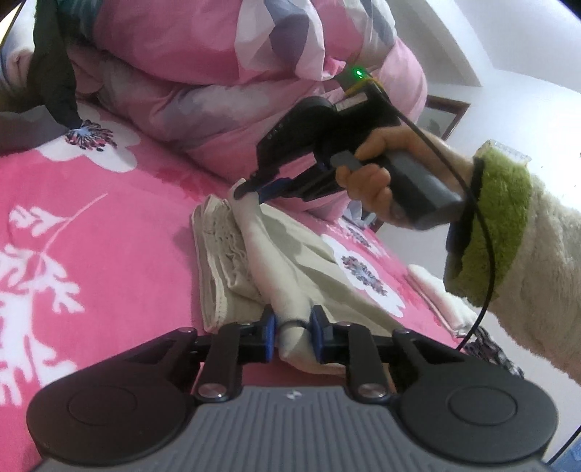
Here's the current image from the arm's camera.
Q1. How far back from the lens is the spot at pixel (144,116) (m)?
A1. 0.379 m

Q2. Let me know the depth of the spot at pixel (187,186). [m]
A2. 0.378 m

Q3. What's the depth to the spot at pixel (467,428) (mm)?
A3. 40 mm

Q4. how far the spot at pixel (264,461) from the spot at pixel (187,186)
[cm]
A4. 39.4 cm

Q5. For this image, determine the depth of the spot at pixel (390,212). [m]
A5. 0.206 m

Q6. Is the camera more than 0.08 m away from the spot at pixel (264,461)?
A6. No

